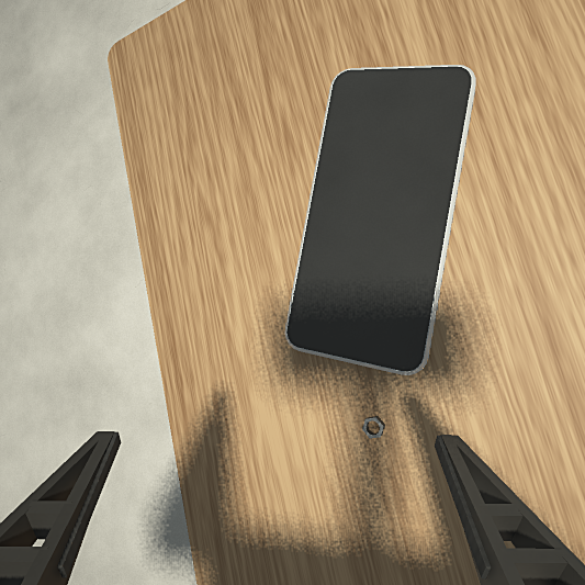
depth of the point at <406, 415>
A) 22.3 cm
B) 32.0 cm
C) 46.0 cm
A
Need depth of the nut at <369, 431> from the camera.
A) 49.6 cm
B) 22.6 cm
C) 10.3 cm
B
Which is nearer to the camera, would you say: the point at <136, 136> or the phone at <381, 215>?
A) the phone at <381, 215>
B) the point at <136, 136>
A
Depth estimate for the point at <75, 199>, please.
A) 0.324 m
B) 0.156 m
A
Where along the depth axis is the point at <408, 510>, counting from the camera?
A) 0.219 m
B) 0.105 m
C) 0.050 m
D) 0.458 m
A
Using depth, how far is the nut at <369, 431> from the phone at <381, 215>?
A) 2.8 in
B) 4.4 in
B
